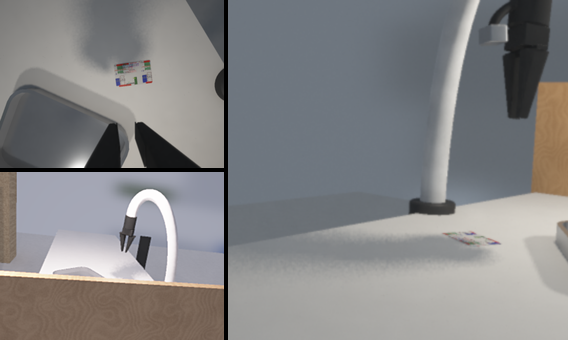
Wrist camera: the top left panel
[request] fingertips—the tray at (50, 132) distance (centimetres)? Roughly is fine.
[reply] Around 27cm.
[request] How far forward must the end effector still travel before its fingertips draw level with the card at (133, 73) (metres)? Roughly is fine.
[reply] Around 0.18m.
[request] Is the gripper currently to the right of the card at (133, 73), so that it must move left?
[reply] No.
